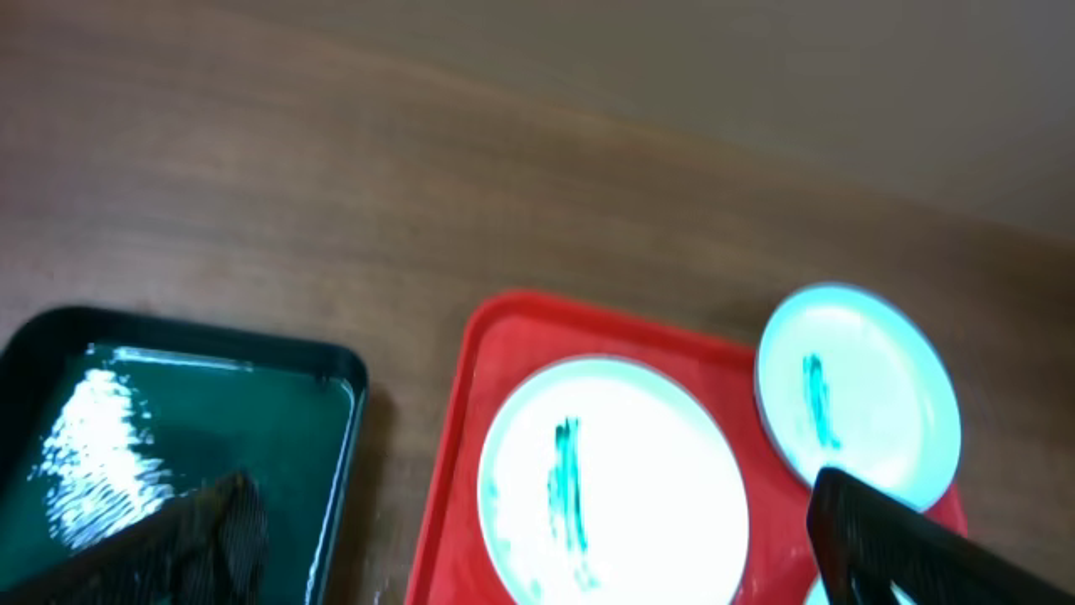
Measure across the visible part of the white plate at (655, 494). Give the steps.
True span ≈ 18.3 cm
Edge pixels: (477, 480), (741, 480)
Span in the image = 741 - 477 = 264 px
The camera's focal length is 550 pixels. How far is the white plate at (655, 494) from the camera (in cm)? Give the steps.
Distance from the camera = focal length · true span / span in the image = 550 · 18.3 / 264 = 38.1 cm
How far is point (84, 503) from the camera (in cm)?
28.9
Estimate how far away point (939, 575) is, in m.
0.065
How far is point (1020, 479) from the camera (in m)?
0.472
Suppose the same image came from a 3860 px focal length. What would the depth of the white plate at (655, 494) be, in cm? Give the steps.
Distance from the camera = focal length · true span / span in the image = 3860 · 18.3 / 264 = 267.6 cm
